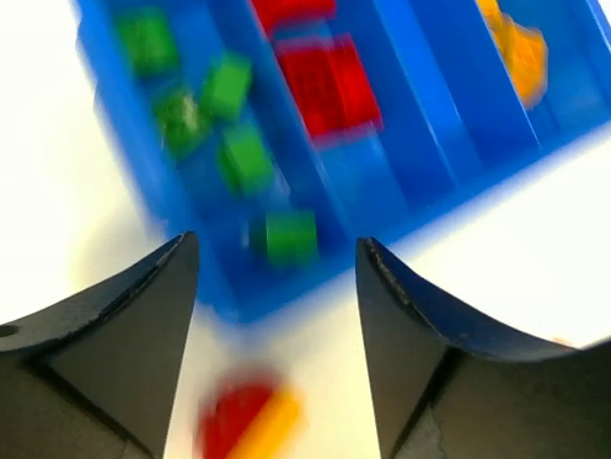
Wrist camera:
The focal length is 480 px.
From the camera's perspective, does the hand sit right or left of the glossy green brick near (242, 156)?
Answer: Right
Does 5.1 cm of forward motion overshoot the glossy green brick near (242, 156), in terms of where the gripper's fingertips end up?
Answer: Nope
